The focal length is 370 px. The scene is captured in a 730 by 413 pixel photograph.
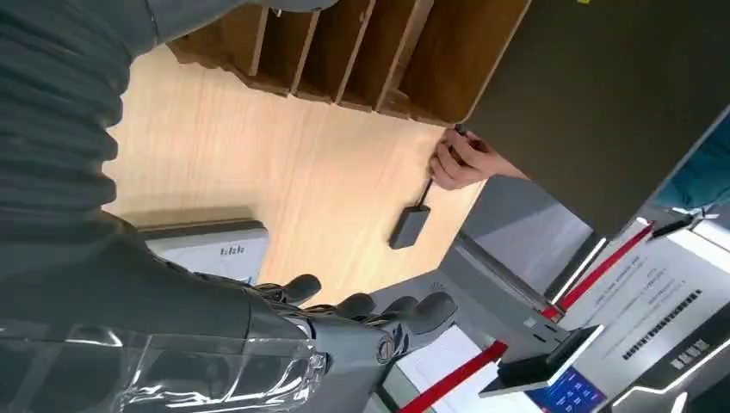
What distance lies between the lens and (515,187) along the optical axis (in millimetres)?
2838

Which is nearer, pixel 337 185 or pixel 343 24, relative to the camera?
pixel 343 24

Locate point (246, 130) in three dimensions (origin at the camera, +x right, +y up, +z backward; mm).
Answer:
(-100, 66, -313)

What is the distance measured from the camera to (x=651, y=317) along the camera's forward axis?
4.666 metres

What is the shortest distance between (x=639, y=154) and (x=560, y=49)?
0.119m

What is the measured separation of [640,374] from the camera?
15.194 ft

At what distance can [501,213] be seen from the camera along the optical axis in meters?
2.965

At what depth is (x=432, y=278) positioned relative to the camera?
1.627 meters

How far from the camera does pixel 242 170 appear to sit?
0.333 meters

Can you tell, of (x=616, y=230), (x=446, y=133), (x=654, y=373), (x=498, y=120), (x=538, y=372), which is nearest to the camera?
(x=616, y=230)

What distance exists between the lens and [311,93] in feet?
0.710

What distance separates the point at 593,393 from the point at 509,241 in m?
3.037

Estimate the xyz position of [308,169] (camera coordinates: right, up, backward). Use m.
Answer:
(-0.058, 0.041, -0.383)

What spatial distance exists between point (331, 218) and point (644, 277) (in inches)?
225.63

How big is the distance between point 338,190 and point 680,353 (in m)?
5.755

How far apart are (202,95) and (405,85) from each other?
151mm

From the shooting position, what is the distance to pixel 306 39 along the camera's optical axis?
0.195m

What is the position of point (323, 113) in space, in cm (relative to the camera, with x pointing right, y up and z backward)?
(-4.0, 9.1, -35.4)

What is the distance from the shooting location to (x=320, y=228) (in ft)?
1.477

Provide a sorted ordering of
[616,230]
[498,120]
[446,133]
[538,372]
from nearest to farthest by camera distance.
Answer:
[616,230] < [498,120] < [446,133] < [538,372]

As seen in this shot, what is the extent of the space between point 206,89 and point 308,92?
103mm

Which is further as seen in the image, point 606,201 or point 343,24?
point 606,201
